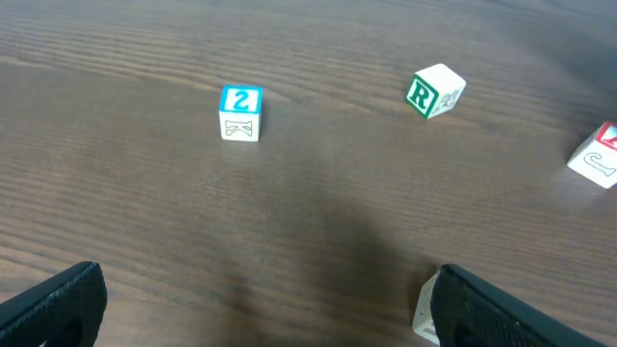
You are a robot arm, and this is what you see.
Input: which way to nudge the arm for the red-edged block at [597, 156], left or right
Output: right
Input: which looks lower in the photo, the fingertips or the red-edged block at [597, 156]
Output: the fingertips
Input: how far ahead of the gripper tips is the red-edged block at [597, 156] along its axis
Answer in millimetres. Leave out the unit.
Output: 164
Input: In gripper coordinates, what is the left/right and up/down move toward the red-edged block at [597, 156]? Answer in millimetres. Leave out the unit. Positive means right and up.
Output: [243, -42]
